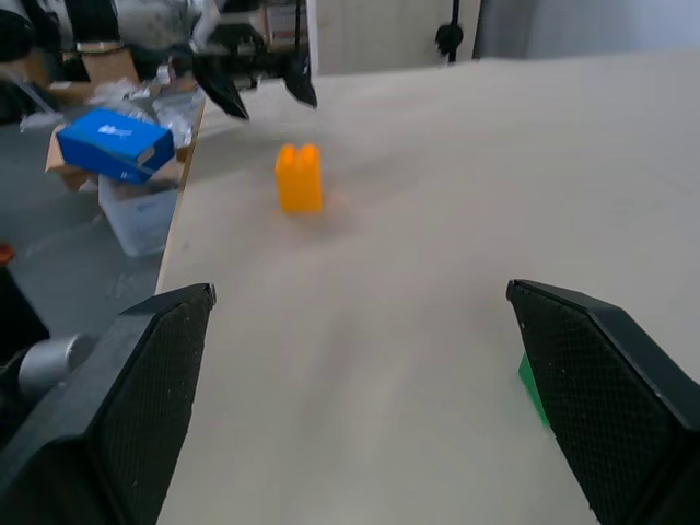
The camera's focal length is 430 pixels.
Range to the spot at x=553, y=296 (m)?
Close to 0.084 meters.
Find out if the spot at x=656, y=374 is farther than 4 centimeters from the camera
Yes
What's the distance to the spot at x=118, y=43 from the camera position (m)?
The camera is 0.422 meters from the spot at x=118, y=43.
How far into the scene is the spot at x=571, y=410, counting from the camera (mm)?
Roughly 75 millimeters from the viewpoint.
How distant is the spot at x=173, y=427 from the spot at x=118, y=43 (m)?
Looks like 0.467 meters.
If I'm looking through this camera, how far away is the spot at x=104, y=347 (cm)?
Around 6.6 centimeters.
